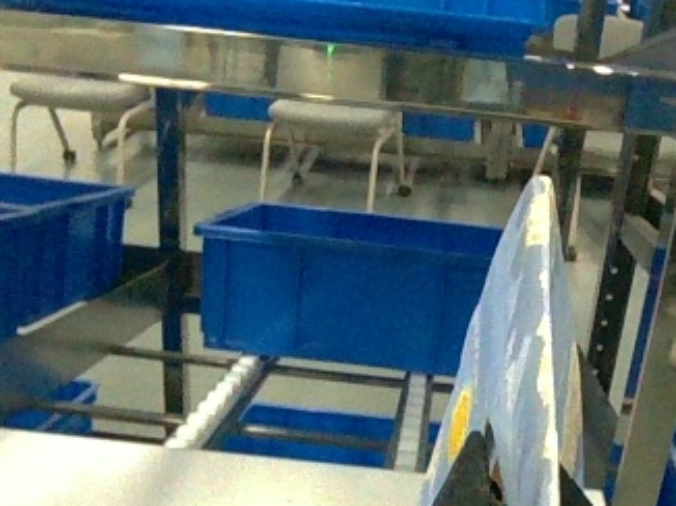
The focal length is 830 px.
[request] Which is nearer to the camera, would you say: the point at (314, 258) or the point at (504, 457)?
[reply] point at (504, 457)
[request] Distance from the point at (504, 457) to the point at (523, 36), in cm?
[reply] 51.3
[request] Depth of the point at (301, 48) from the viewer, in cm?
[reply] 57.2
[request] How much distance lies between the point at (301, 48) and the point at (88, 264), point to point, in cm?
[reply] 88.0
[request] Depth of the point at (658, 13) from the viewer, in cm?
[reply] 109.5
